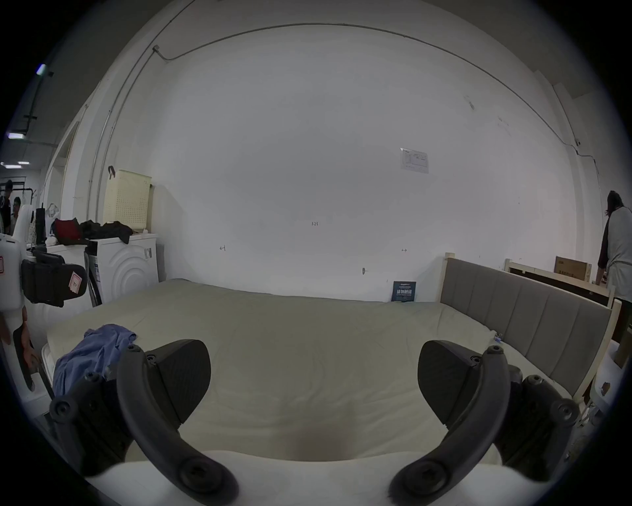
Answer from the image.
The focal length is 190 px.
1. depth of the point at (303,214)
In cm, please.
116.1 cm
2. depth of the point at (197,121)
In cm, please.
110.4 cm
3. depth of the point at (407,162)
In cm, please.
108.5 cm
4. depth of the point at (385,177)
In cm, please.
110.7 cm
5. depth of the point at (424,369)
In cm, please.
7.3 cm
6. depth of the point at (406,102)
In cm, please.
101.5 cm
